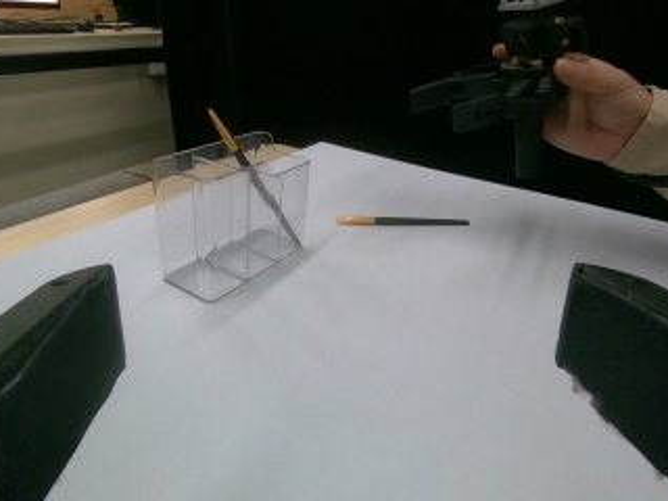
(1) How far is the holder located at 232,224 located from the surface at 462,222?
Solution: 28.6 cm
(2) Which has the lower depth value, the holder located at 232,224 or the surface at 406,147?
Solution: the holder located at 232,224
(3) What is the distance between the camera and the surface at 335,447?
Solution: 24.1 cm
(4) If I'm looking through this camera, how far away is the surface at 236,197?
Solution: 32.0 cm
(5) I want to know how far the surface at 368,203 is from the camera.
Solution: 54.1 cm
